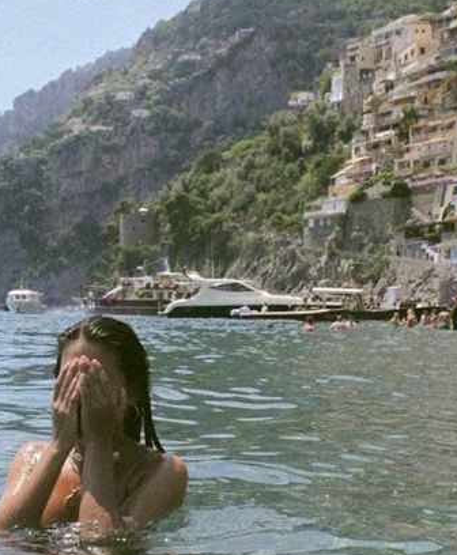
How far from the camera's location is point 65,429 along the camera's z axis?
4.07 m

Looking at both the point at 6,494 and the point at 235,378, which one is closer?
the point at 6,494

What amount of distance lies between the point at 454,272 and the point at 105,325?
62.6m

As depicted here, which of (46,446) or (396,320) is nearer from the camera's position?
(46,446)

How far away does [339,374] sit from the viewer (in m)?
16.5

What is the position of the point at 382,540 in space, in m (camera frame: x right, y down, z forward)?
(0.74, 1.26, 4.62)

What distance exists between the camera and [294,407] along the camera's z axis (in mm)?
11094

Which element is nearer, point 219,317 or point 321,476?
point 321,476

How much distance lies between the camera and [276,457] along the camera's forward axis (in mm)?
7389

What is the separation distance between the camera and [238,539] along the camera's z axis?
15.2ft

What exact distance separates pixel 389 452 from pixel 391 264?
2677 inches

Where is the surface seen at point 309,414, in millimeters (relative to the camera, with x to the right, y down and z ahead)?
(875, 1481, 10426)

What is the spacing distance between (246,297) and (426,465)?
60.5 metres

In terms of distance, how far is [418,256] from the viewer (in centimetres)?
7361

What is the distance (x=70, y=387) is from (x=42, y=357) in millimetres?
17483

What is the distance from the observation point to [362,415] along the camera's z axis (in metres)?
10.3

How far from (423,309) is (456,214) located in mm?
15169

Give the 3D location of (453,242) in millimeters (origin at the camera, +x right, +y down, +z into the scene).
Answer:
(15467, -2364, 67044)

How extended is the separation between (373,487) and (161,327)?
41.3 meters

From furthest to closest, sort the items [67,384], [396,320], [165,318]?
1. [165,318]
2. [396,320]
3. [67,384]

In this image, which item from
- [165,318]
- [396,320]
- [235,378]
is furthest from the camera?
[165,318]

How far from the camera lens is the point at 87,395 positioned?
4052 millimetres

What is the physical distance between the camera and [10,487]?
453 cm
